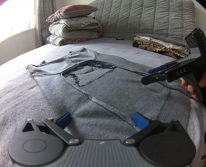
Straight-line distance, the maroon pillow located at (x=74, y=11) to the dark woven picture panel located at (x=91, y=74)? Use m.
Approx. 0.823 m.
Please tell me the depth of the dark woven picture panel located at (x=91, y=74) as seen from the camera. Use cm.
Approx. 25.2 cm.
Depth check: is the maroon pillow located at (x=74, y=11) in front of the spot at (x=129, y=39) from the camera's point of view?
Yes.
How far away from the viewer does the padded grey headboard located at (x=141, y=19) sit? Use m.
Approx. 0.681 m.
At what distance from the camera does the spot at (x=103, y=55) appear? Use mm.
Approx. 379 mm.
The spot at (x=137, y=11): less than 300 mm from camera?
No.
